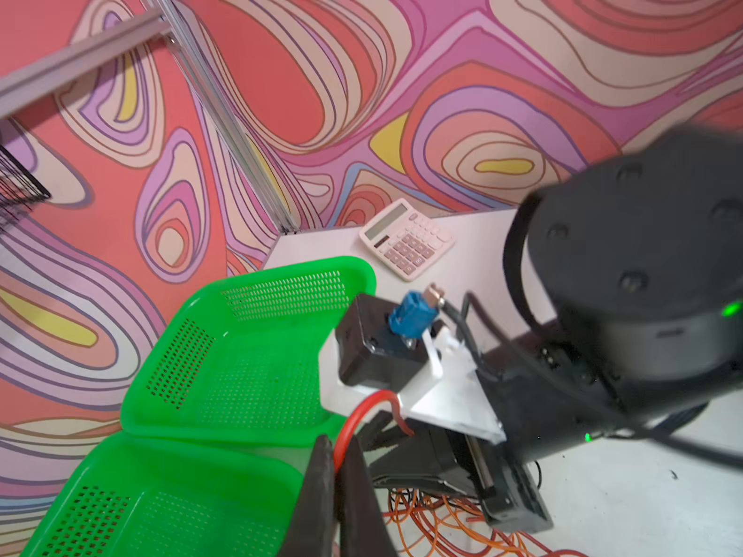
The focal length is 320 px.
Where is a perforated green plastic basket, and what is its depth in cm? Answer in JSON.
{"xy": [225, 384], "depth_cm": 54.1}
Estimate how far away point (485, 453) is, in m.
0.15
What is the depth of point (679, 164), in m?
0.10
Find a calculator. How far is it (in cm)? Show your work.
Pixel: (401, 235)
Endpoints: (382, 261), (426, 217)
Span in the image = √((426 - 382)² + (261 - 217)²) = 62 px
Physical span ≈ 11.9 cm
Depth = focal length · physical span / span in the image = 320 · 11.9 / 62 = 61.4 cm
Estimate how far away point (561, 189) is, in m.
0.12
